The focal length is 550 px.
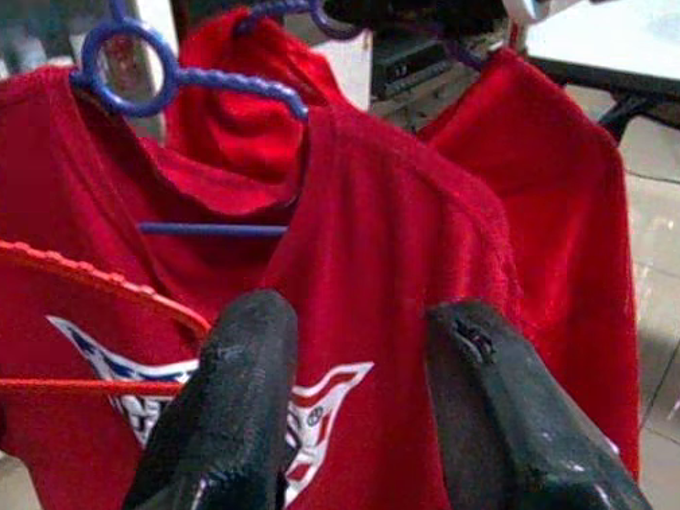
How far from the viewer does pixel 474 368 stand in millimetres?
75

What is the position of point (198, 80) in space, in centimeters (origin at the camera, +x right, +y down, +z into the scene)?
(-6.2, -7.6, 23.8)

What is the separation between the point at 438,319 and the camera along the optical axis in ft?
0.28

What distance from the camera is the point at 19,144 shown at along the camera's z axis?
9.76 inches

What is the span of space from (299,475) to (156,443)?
0.32m

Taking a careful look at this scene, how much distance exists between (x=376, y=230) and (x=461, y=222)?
41 mm

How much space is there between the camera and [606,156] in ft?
1.01

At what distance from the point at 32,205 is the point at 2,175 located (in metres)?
0.02

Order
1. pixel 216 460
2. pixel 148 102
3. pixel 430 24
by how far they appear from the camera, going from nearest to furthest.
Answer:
pixel 216 460 < pixel 148 102 < pixel 430 24

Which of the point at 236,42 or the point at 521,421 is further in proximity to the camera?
the point at 236,42

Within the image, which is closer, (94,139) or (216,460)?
(216,460)

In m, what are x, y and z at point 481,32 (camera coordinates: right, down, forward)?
(0.083, -0.130, 0.329)

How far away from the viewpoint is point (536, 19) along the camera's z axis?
30.5cm

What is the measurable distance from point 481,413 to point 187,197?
0.24m

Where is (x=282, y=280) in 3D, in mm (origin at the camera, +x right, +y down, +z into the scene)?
(-30, 13, 281)

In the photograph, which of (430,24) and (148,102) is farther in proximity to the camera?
(430,24)

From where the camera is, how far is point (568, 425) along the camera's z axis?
65mm

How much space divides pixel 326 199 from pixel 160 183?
0.09m

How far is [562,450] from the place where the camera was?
62mm

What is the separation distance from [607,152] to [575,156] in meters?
0.02

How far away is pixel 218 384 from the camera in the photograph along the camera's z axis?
0.07 metres

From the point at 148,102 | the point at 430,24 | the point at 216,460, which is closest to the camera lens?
the point at 216,460

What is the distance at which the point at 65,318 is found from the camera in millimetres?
312
